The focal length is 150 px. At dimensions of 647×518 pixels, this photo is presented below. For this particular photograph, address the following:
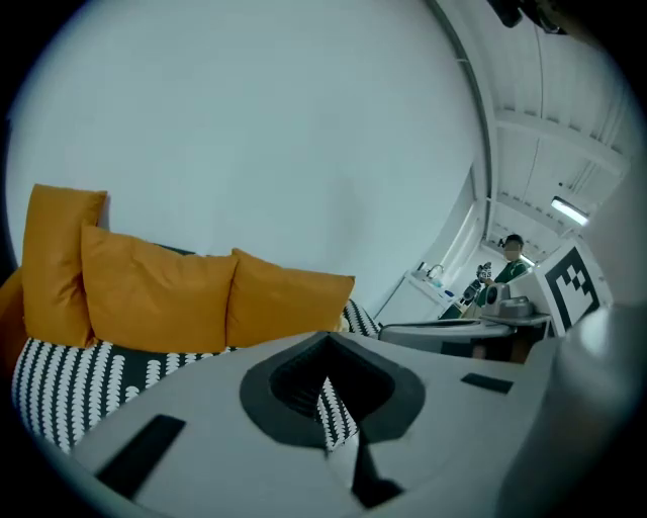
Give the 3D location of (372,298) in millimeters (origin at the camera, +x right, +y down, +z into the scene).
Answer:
(423, 368, 1315)

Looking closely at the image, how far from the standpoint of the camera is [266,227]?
57.0 cm

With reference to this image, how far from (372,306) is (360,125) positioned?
4.537 ft

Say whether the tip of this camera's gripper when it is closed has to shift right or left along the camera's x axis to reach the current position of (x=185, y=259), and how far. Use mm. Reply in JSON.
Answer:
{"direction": "left", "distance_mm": 399}

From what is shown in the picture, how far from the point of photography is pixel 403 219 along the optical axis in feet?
3.161

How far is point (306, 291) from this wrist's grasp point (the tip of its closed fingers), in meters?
0.453

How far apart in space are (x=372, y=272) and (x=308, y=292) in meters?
0.677

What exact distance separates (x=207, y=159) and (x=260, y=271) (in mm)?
403

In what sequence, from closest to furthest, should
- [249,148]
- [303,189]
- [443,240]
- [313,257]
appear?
1. [249,148]
2. [303,189]
3. [313,257]
4. [443,240]

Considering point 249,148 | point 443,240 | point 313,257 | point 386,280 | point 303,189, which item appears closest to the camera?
point 249,148

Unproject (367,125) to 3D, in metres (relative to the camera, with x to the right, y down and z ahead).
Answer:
(0.185, -0.583, 0.537)

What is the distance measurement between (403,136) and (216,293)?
1084 millimetres

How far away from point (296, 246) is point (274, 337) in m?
0.394

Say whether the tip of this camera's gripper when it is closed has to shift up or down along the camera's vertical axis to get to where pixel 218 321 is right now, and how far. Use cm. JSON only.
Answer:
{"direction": "down", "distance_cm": 15.3}

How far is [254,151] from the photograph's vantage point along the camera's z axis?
0.418 meters

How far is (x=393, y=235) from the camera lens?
997 millimetres

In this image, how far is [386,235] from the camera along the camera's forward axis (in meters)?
0.958

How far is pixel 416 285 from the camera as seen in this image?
4.276 ft

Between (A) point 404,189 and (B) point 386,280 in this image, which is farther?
(B) point 386,280

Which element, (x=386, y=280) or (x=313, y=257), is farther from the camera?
(x=386, y=280)

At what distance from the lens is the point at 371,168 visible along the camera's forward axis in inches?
25.90

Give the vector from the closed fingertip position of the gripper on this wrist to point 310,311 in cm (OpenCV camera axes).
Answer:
(-6.5, 15.5, 47.0)

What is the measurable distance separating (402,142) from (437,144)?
407 mm

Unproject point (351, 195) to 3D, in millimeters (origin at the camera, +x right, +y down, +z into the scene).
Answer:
(122, -293, 684)

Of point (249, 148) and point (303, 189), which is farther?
point (303, 189)

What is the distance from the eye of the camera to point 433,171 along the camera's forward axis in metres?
0.880

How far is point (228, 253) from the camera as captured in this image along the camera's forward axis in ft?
1.775
